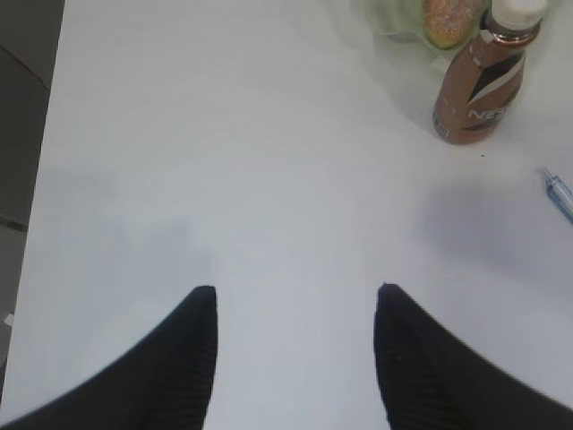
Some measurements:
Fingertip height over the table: 272 mm
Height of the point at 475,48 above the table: 118 mm
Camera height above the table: 395 mm
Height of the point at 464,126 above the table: 40 mm
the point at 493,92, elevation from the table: 88 mm
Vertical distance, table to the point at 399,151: 0 mm
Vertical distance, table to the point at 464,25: 35 mm
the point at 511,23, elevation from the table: 150 mm
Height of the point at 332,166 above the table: 0 mm
